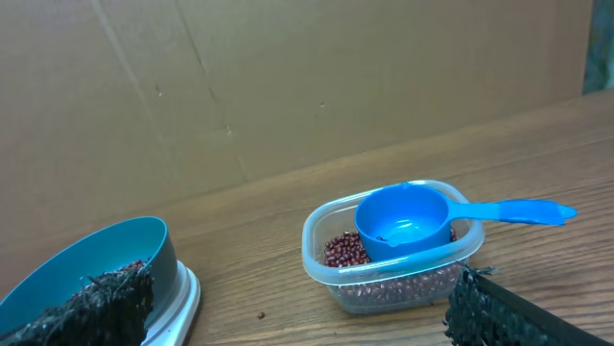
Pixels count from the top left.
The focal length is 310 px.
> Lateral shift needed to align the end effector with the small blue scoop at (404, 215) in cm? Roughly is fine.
10 centimetres to the right
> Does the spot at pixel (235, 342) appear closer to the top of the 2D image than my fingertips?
no
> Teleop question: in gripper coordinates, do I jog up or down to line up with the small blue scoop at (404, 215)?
down
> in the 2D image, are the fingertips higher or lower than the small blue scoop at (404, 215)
lower
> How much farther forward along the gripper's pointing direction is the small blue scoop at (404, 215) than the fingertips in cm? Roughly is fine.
21 centimetres
